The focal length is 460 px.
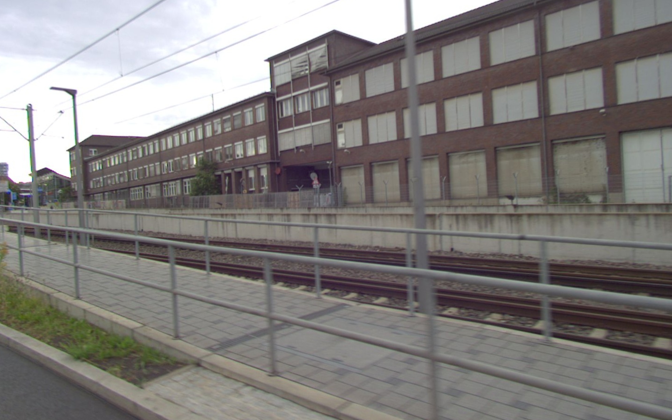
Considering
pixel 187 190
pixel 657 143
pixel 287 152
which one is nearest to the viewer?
pixel 657 143

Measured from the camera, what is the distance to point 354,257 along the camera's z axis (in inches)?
545

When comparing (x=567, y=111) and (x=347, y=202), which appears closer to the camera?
(x=567, y=111)

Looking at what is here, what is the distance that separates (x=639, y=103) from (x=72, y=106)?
32.2m

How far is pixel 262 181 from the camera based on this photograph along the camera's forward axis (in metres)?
57.5

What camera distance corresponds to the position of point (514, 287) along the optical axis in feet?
29.0

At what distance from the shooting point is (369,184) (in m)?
45.1

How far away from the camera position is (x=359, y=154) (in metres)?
45.7

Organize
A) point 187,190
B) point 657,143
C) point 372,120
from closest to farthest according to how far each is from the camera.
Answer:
1. point 657,143
2. point 372,120
3. point 187,190

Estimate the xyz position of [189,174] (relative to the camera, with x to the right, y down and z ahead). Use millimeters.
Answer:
(-22776, -5428, 70713)

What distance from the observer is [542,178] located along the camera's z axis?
34666mm

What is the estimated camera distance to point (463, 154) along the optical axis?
38.7 meters

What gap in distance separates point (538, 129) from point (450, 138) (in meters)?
6.80

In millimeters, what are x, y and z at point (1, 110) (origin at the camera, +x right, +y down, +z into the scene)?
(-18462, -5350, 24486)

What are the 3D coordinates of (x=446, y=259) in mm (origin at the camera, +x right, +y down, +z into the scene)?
(2786, 1208, 11995)

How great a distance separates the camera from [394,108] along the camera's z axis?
42504 millimetres

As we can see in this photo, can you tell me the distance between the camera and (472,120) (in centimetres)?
3774

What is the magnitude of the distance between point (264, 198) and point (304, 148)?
7.14 metres

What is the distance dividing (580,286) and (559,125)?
27959 mm

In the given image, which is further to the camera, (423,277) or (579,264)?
(579,264)

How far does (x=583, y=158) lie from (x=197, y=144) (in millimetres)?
51291

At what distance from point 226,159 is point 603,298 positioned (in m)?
58.9

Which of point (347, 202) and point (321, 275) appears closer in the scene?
point (321, 275)
